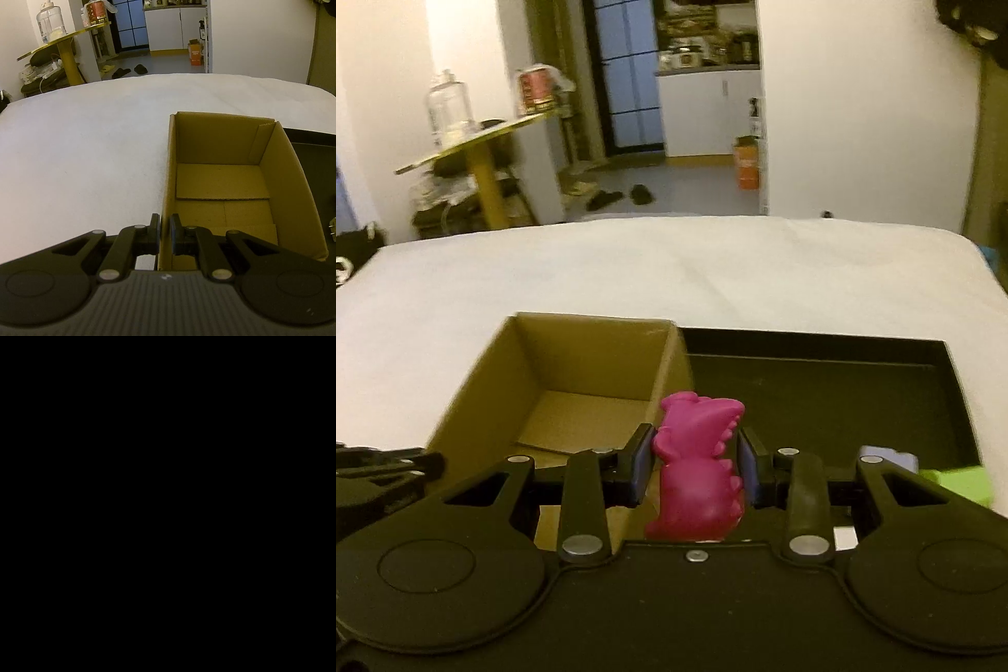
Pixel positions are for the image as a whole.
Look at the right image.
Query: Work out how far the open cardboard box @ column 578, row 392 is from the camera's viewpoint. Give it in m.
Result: About 0.365m.
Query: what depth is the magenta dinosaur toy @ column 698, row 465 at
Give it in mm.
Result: The magenta dinosaur toy @ column 698, row 465 sits about 117mm away.
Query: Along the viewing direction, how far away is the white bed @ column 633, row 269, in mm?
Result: The white bed @ column 633, row 269 sits about 573mm away.
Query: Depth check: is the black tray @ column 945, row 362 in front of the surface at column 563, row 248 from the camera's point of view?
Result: yes
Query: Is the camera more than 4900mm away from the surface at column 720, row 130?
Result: no
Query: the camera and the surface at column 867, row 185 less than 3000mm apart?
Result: yes
